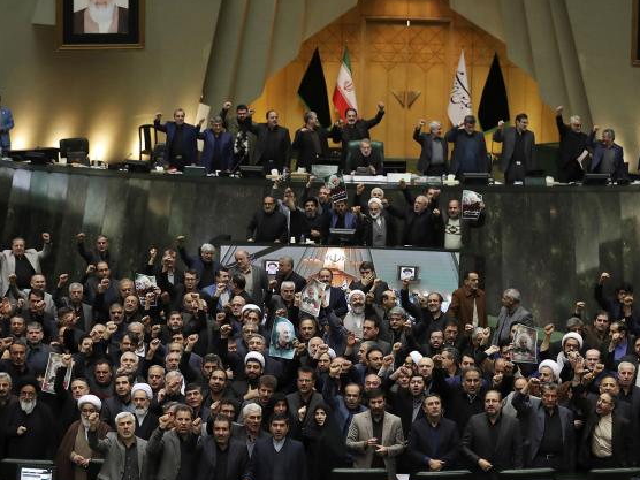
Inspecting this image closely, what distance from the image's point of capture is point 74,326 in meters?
16.4

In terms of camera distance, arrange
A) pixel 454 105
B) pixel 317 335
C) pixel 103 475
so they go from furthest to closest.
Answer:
1. pixel 454 105
2. pixel 317 335
3. pixel 103 475

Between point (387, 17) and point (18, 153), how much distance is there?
8.64 meters

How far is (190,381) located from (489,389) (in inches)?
104

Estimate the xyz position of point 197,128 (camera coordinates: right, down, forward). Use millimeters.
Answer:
(-1649, -1502, 22746)

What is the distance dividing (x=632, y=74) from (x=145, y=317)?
39.5ft

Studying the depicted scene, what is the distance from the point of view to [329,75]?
29.3m

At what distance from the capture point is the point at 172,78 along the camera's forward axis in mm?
26517

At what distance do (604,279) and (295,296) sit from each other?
4112 mm

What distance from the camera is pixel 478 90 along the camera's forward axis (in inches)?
1155

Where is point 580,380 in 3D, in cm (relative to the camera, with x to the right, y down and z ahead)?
(224, 121, 1449)

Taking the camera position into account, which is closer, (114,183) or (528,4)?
(114,183)

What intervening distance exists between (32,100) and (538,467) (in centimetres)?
1391

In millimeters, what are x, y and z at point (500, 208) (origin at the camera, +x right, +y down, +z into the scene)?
(2162, -373, 20270)

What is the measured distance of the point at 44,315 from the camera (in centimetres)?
1681

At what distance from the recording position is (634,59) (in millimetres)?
24980

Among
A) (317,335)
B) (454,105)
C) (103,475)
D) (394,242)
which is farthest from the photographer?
(454,105)

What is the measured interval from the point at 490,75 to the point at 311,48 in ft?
10.3

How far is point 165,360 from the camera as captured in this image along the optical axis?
48.9ft

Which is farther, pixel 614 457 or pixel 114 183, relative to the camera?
pixel 114 183

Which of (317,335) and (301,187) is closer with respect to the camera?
(317,335)

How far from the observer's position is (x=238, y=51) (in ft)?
88.8

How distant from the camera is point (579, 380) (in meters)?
14.5
